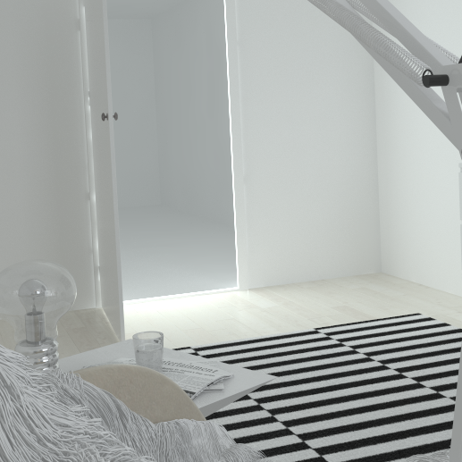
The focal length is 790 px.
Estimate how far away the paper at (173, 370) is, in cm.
172.9
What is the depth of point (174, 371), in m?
1.717
